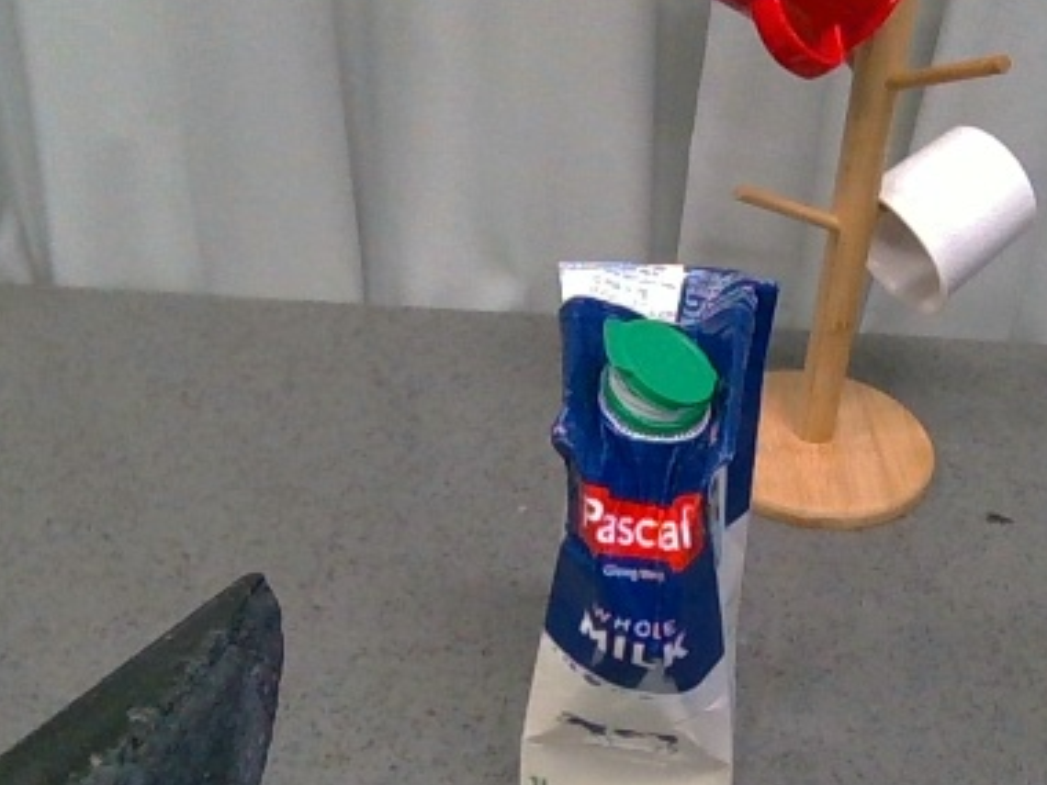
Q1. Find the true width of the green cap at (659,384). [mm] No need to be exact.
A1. 31

